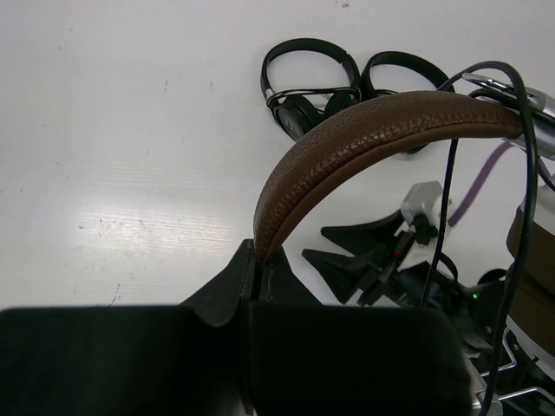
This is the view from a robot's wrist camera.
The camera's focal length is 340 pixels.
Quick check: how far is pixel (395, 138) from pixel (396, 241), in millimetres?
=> The estimated distance from pixel (396, 241) to pixel (395, 138) is 261 mm.
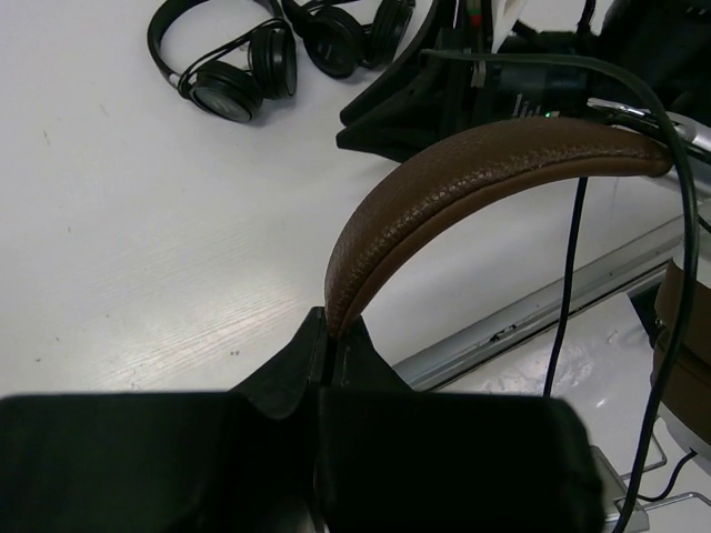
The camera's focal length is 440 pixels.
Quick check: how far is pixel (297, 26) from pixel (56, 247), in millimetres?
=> The estimated distance from pixel (56, 247) to pixel (297, 26) is 338 mm.
